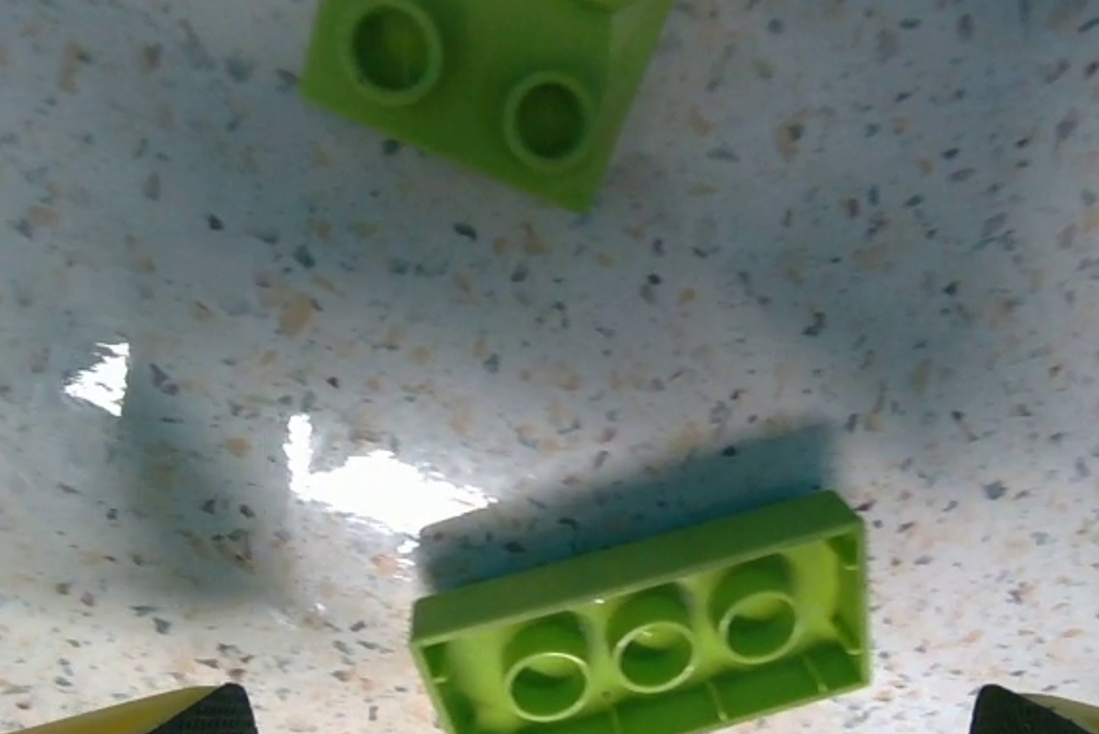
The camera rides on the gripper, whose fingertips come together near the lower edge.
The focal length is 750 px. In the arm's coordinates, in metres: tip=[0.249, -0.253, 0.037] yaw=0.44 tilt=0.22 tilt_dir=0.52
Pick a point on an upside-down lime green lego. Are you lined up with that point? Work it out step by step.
Upside-down lime green lego: pixel (641, 638)
Going straight down, the gripper lands at: (588, 643)
Gap right in the image ~ 0.009 m
Gap up in the image ~ -0.003 m
Image right, in the arm's axes = (cos(yaw), sin(yaw)) = (cos(0.44), sin(0.44)) = (0.905, 0.426)
Image up, in the arm's axes = (-sin(yaw), cos(yaw)) = (-0.426, 0.905)
Move = gap right * image right + gap up * image up = 0.009 * (0.905, 0.426) + (-0.003) * (-0.426, 0.905) = (0.009, 0.001) m
Target = tip + move = (0.249, -0.253) + (0.009, 0.001) = (0.258, -0.252) m
Length of the move = sqrt(0.009**2 + 0.001**2) = 0.009 m
Lined up (within 0.02 m)? 0.009 < 0.02, so yes
